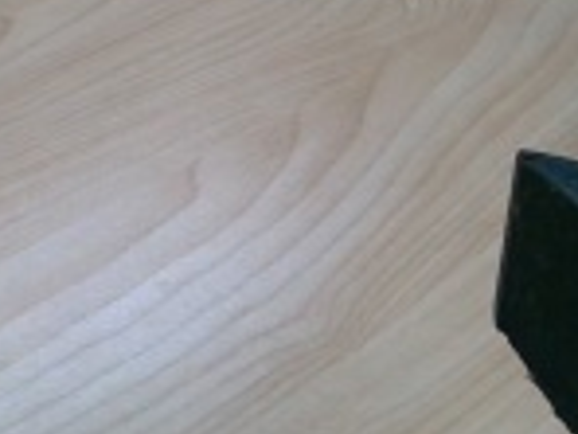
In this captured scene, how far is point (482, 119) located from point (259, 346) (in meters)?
0.150

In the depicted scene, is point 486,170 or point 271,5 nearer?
point 486,170

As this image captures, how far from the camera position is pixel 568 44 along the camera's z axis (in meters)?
0.407

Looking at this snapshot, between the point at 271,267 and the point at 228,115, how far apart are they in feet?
0.221

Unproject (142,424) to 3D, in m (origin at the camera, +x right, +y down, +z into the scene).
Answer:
(-0.041, 0.057, 0.236)

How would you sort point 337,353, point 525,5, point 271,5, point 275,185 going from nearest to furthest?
1. point 337,353
2. point 275,185
3. point 271,5
4. point 525,5

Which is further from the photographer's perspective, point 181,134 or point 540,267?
point 181,134

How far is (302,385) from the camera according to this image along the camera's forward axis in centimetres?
25.8

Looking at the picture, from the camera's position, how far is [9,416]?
0.225 metres

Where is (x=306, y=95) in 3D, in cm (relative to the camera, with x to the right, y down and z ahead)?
(0.6, -4.8, 33.5)

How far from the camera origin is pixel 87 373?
239mm

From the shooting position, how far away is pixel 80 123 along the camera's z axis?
29.3 cm

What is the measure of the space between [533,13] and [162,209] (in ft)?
0.739

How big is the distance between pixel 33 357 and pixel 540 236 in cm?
17.5

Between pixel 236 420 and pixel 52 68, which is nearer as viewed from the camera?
pixel 236 420

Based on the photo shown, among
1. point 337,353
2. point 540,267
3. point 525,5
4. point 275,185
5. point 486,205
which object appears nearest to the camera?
point 540,267

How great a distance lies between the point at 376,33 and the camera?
372mm

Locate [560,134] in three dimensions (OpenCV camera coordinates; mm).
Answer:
(109, -34, 363)

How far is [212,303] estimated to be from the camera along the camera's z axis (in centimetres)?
26.6

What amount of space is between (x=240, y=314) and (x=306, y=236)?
0.041 metres

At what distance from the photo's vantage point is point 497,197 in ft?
1.084

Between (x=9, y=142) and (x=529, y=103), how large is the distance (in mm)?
216

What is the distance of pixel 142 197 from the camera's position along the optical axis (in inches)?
11.08
